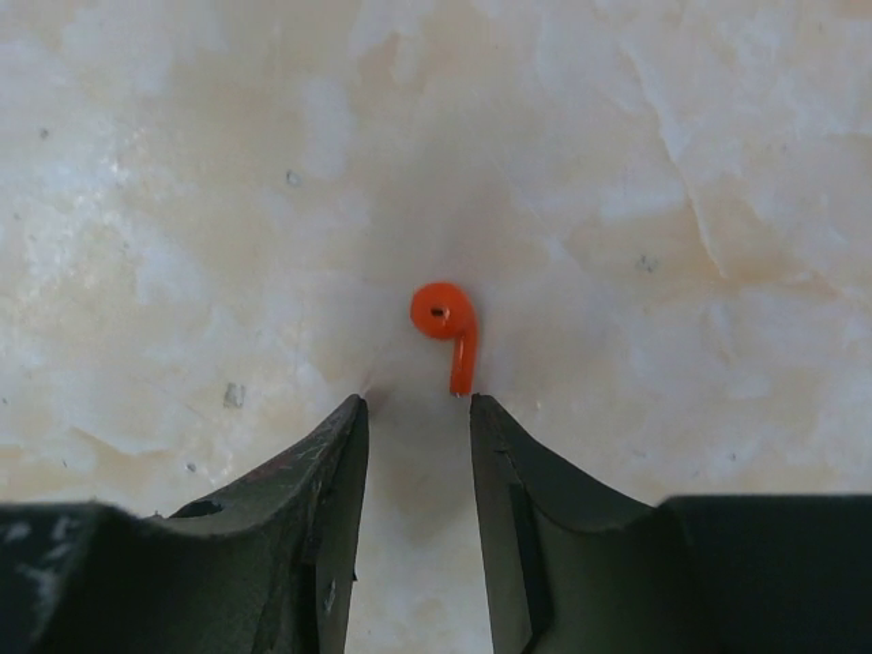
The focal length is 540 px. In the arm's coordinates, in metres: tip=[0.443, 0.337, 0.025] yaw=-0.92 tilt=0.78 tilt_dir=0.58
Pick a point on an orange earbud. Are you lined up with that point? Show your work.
Orange earbud: at (443, 314)
Spot straight below the gripper: (421, 400)
Gap right in the image ≈ 0.006 m
Gap up in the image ≈ 0.024 m
Image right, in the arm's axes = (cos(yaw), sin(yaw)) = (cos(-0.92), sin(-0.92)) = (0.606, -0.796)
Image up, in the arm's axes = (-sin(yaw), cos(yaw)) = (0.796, 0.606)
Move = gap right · image right + gap up · image up = 0.006 · (0.606, -0.796) + 0.024 · (0.796, 0.606) = (0.023, 0.010) m
New position = tip + move = (0.443, 0.337) + (0.023, 0.010) = (0.466, 0.347) m
Distance to move = √(0.023² + 0.010²) = 0.025 m
Lined up (within 0.02 m)? 0.025 ≥ 0.02, so no
